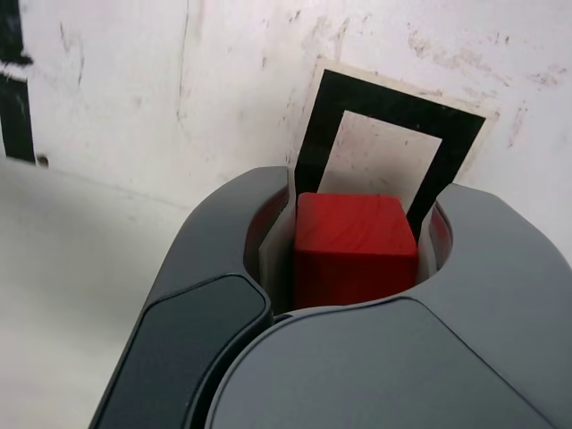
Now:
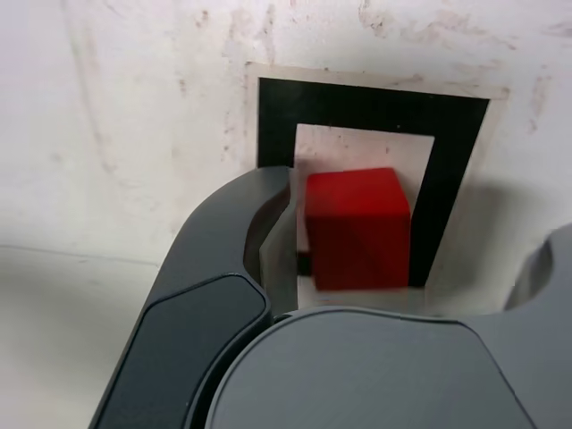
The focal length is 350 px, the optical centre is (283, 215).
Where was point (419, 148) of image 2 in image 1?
[429, 145]
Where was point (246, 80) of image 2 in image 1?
[314, 69]
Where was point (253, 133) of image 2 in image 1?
[308, 111]
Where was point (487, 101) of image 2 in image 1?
[483, 119]
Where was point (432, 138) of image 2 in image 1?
[440, 139]
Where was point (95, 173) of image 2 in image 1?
[167, 120]
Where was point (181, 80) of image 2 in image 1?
[264, 58]
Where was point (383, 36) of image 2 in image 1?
[422, 57]
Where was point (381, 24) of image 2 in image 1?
[422, 49]
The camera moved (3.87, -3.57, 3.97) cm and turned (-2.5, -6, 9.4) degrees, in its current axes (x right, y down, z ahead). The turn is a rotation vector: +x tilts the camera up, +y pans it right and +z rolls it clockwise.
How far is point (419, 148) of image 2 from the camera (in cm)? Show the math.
Match in image 1: (429, 145)
Lens distortion: small
With the camera's turn undone = (429, 145) rotated by (2.5, 6, -9.4) degrees = (460, 98)
Shift in y = 98 - 148 = -50 px
Pixels from centre = 98 - 215 = -117 px
Depth = (focal length * move down - pixels from centre * move ahead) / shift = (350 * (-3.57) - (-117) * 3.97) / (-50) = (-1249.5 - (-464.49)) / (-50) = -785.01 / (-50) = 15.7 cm
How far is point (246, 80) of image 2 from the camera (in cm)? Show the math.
Match in image 1: (314, 69)
Lens distortion: small
With the camera's turn undone = (314, 69) rotated by (2.5, 6, -9.4) degrees = (326, 43)
Shift in x = 326 - 246 = 80 px
Pixels from centre = 326 - 283 = 43 px
Depth = (focal length * move right - pixels from centre * move ahead) / shift = (350 * 3.87 - 43 * 3.97) / 80 = (1354.5 - 170.71) / 80 = 1183.79 / 80 = 14.8 cm
